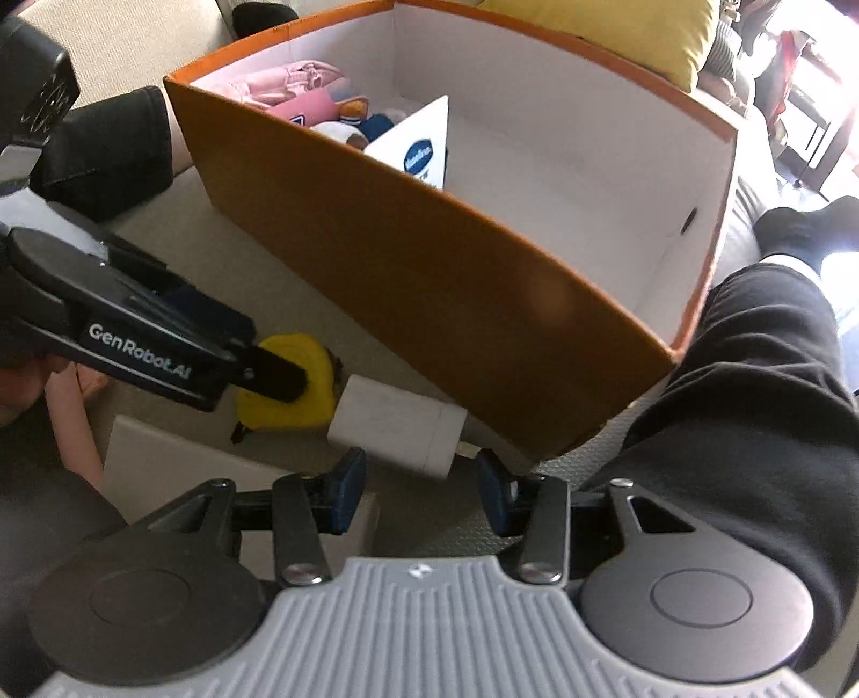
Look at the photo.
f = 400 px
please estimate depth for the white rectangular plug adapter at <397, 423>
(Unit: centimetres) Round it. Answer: 16 cm.
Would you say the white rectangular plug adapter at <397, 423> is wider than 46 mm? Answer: No.
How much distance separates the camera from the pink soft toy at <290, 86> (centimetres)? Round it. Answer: 19 cm.
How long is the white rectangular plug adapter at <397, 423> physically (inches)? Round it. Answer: 2 in.
